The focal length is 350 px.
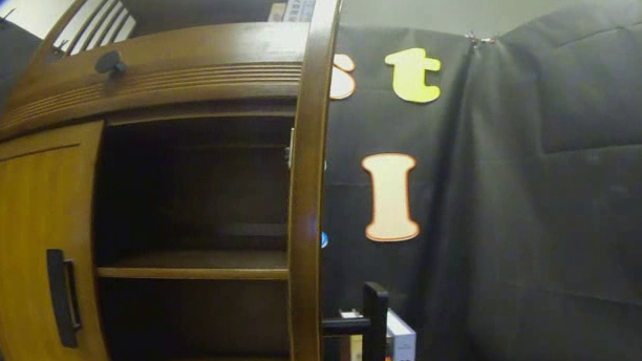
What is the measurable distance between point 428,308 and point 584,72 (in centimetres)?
96.0

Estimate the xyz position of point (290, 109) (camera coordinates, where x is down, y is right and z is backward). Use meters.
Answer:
(-0.103, -0.041, -0.422)

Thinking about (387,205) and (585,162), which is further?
(387,205)

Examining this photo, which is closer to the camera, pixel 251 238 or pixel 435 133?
pixel 251 238

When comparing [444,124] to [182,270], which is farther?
[444,124]

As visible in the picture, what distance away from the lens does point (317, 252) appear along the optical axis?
0.428 feet

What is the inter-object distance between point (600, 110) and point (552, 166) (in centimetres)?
21.4

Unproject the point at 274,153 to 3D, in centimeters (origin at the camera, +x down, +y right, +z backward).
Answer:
(-6.6, -9.8, -70.5)

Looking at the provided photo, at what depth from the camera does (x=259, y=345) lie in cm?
67.0

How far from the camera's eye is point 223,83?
0.41m

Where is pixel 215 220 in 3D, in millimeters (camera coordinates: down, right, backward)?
(84, -221, -676)

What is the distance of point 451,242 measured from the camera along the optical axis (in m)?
1.01

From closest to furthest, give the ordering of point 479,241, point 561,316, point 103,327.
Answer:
1. point 103,327
2. point 561,316
3. point 479,241

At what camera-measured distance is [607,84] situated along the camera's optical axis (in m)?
0.56

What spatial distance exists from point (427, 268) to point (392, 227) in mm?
194

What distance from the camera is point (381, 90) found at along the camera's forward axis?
120.1cm

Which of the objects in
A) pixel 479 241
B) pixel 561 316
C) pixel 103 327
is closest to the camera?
pixel 103 327

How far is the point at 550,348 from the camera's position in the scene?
51.7 cm

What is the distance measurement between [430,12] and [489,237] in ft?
3.94

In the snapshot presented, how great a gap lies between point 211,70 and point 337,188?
0.73 metres

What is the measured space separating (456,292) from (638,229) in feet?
2.02

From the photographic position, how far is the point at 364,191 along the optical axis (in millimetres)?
1081

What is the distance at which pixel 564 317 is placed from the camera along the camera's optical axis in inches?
20.43
